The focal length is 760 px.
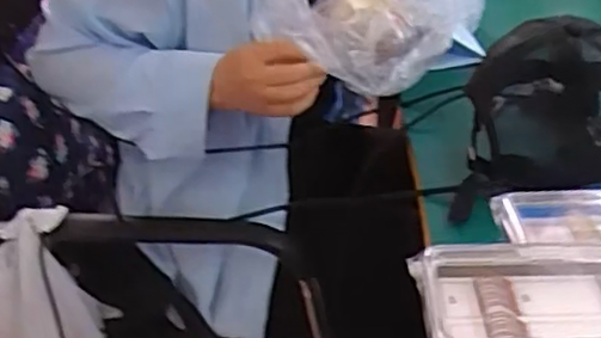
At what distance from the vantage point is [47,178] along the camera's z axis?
0.919 meters

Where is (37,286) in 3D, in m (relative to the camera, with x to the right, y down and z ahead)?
(-0.287, 0.127, 0.891)

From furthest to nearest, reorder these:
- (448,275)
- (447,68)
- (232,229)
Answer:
(447,68)
(232,229)
(448,275)

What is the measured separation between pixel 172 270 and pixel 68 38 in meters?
0.295

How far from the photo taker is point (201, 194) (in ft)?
3.110

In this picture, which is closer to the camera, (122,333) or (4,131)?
(4,131)

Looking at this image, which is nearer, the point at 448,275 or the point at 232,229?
the point at 448,275

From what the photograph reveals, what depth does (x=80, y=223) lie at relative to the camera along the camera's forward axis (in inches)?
35.68

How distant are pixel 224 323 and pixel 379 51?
382 mm

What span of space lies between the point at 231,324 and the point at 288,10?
1.330ft

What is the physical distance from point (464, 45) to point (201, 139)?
14.31 inches

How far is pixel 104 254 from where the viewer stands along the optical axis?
3.062 feet

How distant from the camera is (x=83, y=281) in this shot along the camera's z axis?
95.1cm

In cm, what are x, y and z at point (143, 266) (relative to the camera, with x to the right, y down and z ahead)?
(-18.2, 11.4, 93.2)

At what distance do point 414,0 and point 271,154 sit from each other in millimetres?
249

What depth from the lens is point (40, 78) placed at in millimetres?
926

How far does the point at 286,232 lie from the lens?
3.062 ft

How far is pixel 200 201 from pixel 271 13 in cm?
28.7

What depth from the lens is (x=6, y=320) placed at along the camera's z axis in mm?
880

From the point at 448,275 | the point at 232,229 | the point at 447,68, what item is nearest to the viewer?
the point at 448,275

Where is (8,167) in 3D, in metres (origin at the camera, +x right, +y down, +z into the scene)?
(-0.324, -0.003, 0.896)

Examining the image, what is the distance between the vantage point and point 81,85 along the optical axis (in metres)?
0.908
